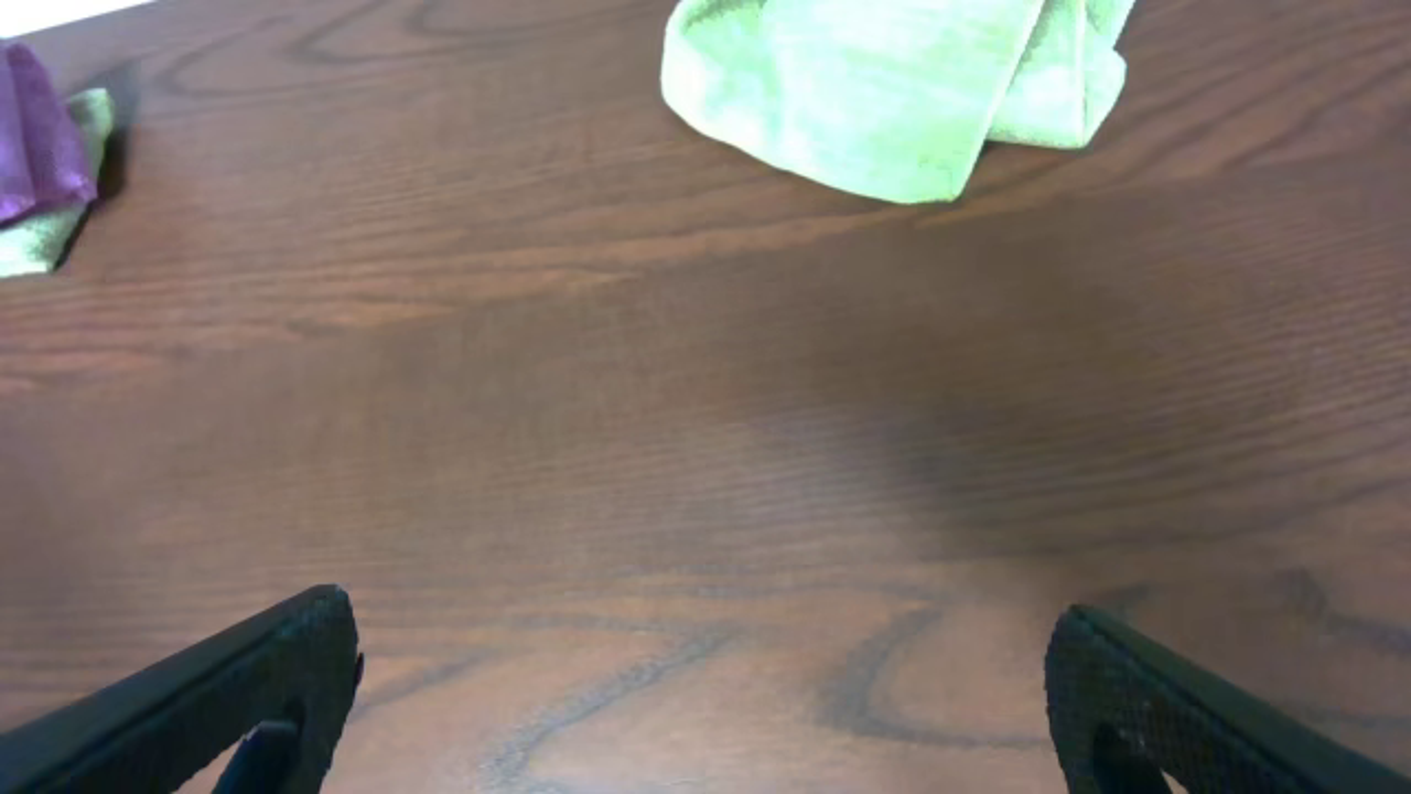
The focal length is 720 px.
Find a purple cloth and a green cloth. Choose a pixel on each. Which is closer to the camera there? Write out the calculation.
Purple cloth: at (47, 179), depth ≈ 44.5 cm
Green cloth: at (860, 89), depth ≈ 36.0 cm
Compare the depths: 36.0 < 44.5
Closer: green cloth
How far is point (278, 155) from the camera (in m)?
0.463
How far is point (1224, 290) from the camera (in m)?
0.307
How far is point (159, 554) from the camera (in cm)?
35.8
